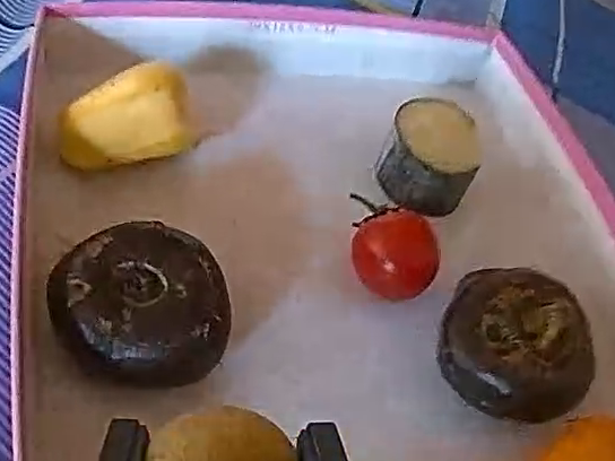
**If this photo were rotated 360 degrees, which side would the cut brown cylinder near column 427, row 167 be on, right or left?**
Right.

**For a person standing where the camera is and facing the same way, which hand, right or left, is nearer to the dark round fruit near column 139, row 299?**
Left.

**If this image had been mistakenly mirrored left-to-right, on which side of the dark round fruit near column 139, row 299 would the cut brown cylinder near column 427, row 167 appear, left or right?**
Left.

